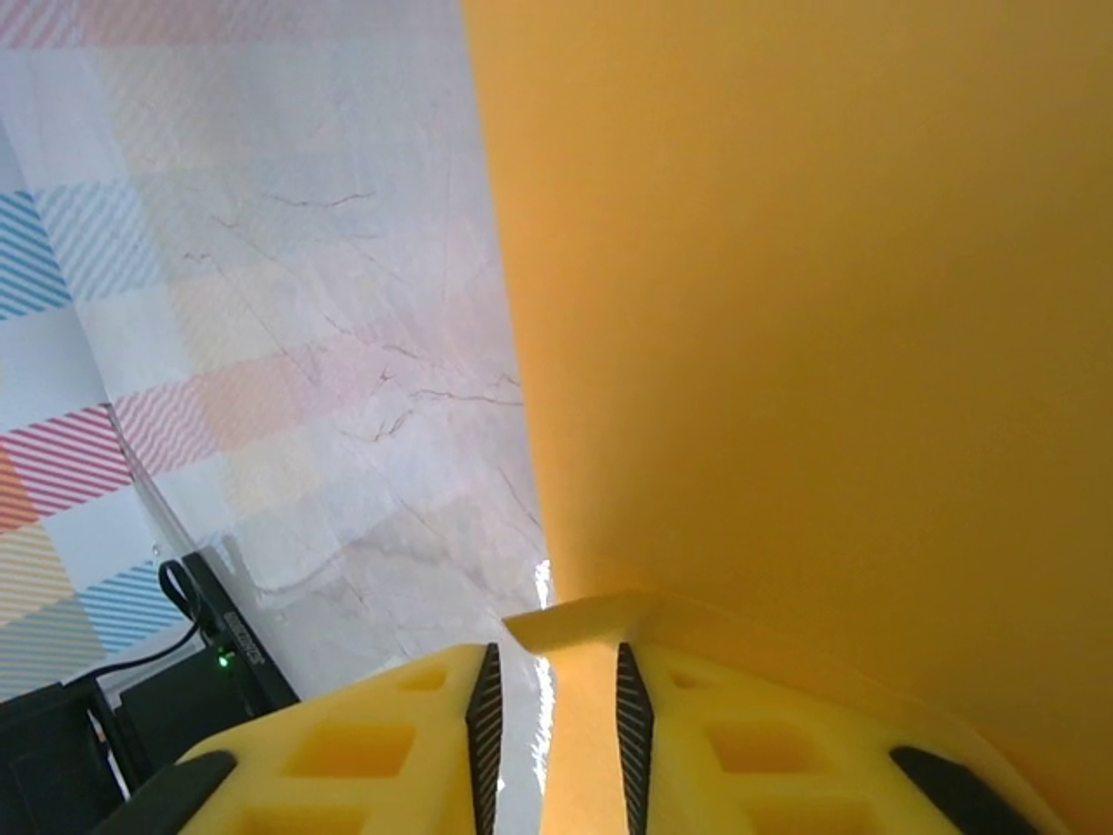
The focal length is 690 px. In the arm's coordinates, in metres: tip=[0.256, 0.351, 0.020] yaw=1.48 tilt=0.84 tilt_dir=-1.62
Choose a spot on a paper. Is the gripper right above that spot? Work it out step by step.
Paper: pixel (800, 313)
Going straight down, the gripper lands at: (567, 671)
Offset right in the image ≈ 0.021 m
Offset up in the image ≈ 0.054 m
Image right, in the arm's axes = (cos(yaw), sin(yaw)) = (cos(1.48), sin(1.48)) = (0.091, 0.996)
Image up, in the arm's axes = (-sin(yaw), cos(yaw)) = (-0.996, 0.091)
Move = offset right · image right + offset up · image up = 0.021 · (0.091, 0.996) + 0.054 · (-0.996, 0.091) = (-0.052, 0.026) m
New position = tip + move = (0.256, 0.351) + (-0.052, 0.026) = (0.204, 0.377) m
Length of the move = √((-0.052)² + 0.026²) = 0.058 m
Lined up (within 0.02 m)? 0.058 ≥ 0.02, so no
